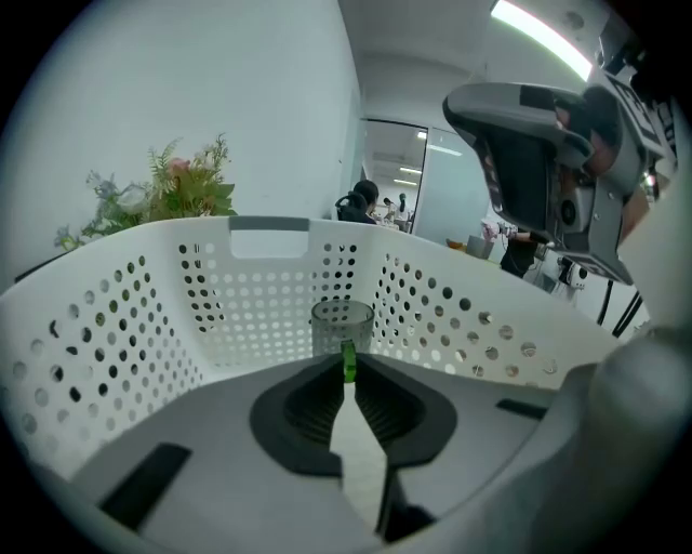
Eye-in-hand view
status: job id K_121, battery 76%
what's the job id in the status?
K_121

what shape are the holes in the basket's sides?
Round

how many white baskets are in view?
There is one white basket.

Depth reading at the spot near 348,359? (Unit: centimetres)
9.9cm

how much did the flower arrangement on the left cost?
I can't tell its price from a photo.

